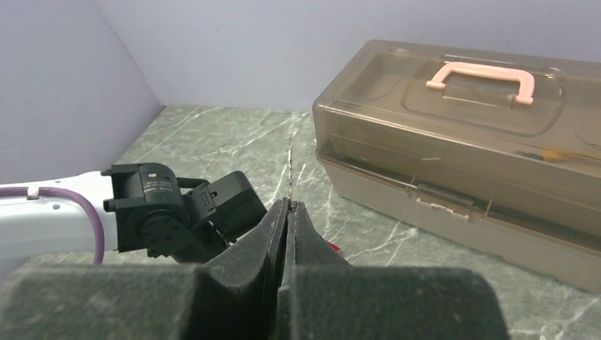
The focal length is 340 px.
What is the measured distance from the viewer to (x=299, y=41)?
26.88 inches

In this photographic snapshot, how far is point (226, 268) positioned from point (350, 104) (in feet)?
1.367

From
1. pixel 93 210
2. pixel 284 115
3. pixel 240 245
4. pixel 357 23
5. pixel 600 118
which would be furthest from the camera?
pixel 284 115

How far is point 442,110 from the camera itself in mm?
419

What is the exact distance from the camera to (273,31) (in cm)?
68.8

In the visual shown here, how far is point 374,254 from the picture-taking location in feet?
1.765

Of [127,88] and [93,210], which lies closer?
[93,210]

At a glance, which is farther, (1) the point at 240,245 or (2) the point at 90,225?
(2) the point at 90,225

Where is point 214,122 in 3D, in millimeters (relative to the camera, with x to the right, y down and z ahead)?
(-222, -124, 883)

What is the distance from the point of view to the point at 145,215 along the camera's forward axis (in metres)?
0.305

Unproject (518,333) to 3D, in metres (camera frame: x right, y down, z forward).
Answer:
(0.272, 0.203, 0.421)

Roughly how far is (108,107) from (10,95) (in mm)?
214

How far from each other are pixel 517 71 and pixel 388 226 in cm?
28.8

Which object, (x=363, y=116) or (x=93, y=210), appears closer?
(x=93, y=210)

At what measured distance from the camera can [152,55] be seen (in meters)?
0.875

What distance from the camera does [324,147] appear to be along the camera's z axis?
0.548m

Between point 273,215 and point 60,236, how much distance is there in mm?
258

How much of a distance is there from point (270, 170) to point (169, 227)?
40.1 cm

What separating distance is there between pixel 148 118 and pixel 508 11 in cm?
90.7

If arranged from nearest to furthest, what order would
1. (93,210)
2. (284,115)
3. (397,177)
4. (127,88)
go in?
(93,210)
(397,177)
(284,115)
(127,88)

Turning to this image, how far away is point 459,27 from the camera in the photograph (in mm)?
546

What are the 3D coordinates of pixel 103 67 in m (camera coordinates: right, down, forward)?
(-0.493, -0.256, 0.845)

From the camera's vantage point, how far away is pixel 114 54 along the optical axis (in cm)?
87.1
